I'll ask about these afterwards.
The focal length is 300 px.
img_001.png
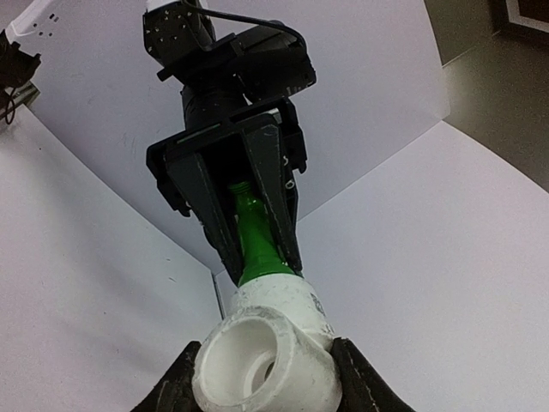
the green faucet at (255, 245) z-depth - 14.0 centimetres
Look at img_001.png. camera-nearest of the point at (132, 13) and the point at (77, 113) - the point at (132, 13)
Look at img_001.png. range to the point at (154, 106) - 59.4 centimetres
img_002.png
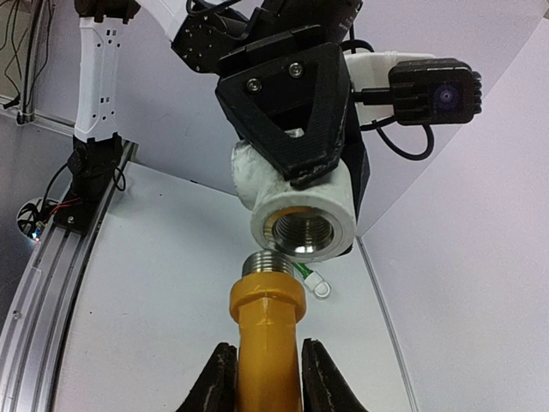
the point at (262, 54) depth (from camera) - 14.0 centimetres
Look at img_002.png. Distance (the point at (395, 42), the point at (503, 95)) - 35.2 centimetres
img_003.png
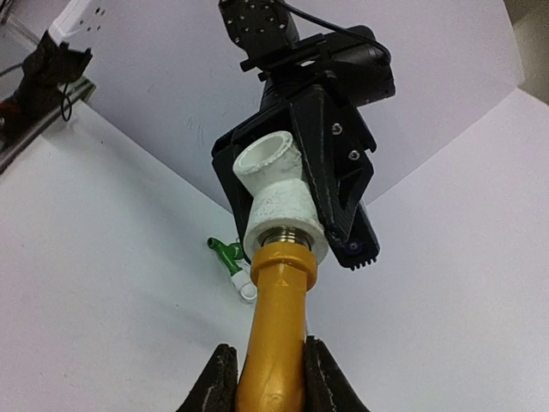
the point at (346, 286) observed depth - 74.5 centimetres
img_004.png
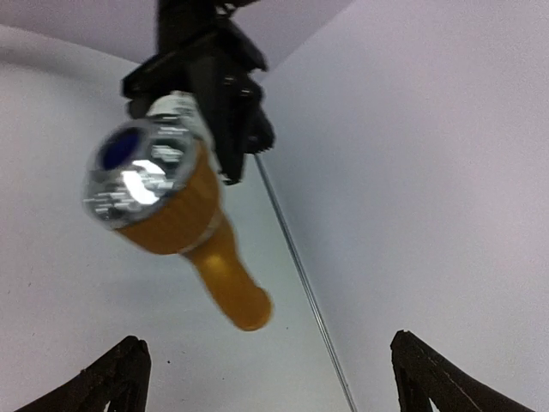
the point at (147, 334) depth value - 33.8 centimetres
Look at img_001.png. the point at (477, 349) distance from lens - 43.8 centimetres
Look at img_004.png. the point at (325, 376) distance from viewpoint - 52.4 centimetres
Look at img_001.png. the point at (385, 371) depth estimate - 51.6 centimetres
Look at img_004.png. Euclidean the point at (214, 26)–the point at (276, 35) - 62.6 centimetres
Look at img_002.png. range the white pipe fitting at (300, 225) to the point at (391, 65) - 11.6 centimetres
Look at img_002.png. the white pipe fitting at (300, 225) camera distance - 10.6 centimetres
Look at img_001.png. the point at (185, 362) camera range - 7.5 centimetres
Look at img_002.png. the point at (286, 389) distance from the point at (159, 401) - 38.9 centimetres
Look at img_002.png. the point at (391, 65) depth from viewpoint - 14.9 centimetres
